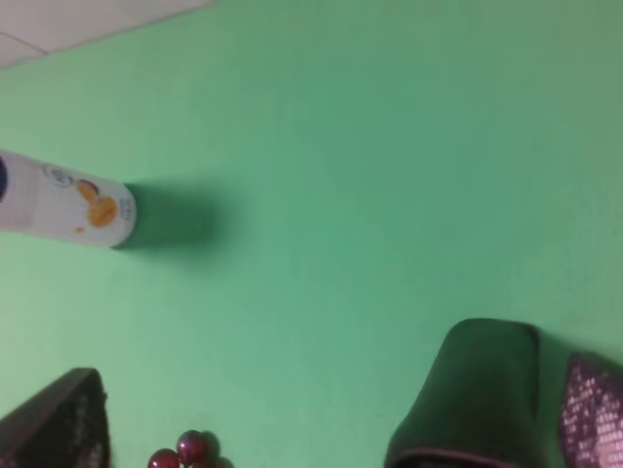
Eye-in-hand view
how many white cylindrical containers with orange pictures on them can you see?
there's just one.
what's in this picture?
a green surface seen from above, with a white cylindrical container with orange pictures on it at the left, some small dark red round things at the bottom, a dark green object at the lower right, and blurry dark shapes in the bottom corners.
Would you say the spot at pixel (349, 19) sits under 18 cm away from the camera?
No.
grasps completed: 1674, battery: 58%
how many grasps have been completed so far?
1674 grasps
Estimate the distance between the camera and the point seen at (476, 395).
Roughly 19.1 cm.
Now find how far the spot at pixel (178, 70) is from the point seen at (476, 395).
Estimated: 33.3 cm.
